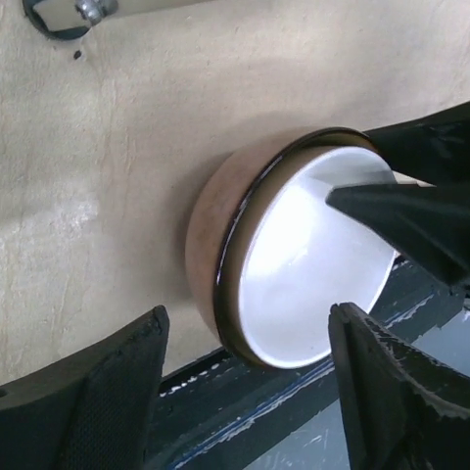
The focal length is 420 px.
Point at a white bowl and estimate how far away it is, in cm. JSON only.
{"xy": [316, 258], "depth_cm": 24.8}
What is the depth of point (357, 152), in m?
0.191
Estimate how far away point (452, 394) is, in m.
0.071
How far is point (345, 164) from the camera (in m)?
0.200
